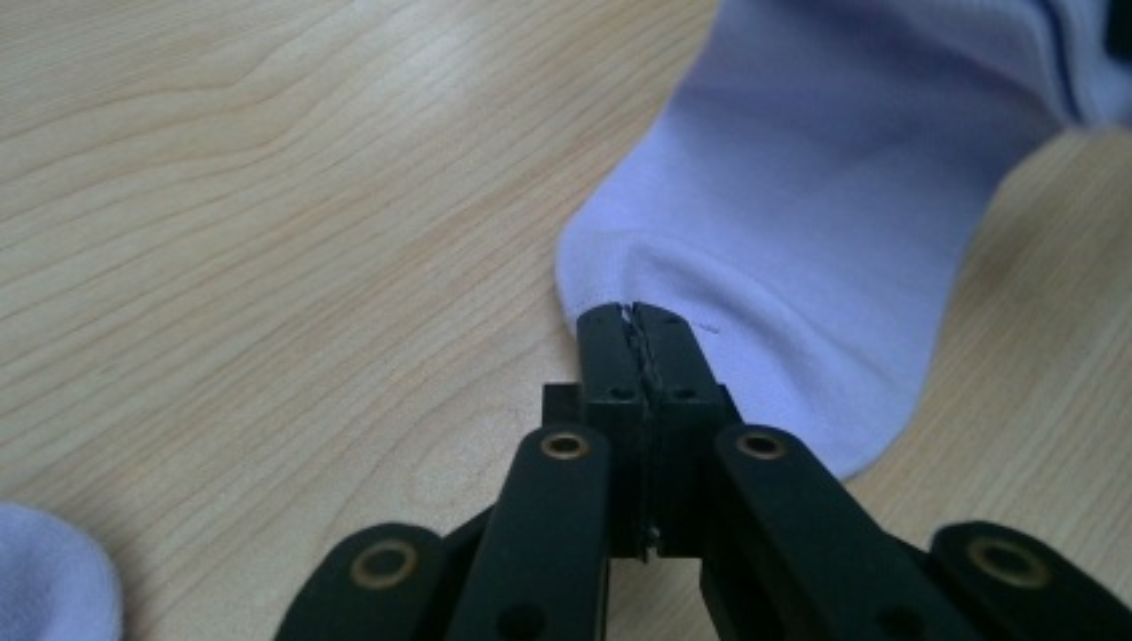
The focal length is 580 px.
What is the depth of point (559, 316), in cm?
12.2
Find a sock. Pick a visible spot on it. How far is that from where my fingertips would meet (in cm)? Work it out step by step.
Where the fingertips would meet: pixel (615, 359), depth ~ 11.4 cm
Sock: pixel (780, 220), depth ~ 12.9 cm
Forward = object depth - fingertip depth = 12.9 - 11.4 = 1.5 cm
Right of the fingertips ~ 3.8 cm
Down from the fingertips ~ -3.0 cm
Total distance = sqrt(forward**2 + right**2 + down**2) = sqrt(1.5**2 + 3.8**2 + (-3.0)**2) = 5.1 cm
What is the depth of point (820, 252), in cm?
12.4
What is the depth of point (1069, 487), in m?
0.11
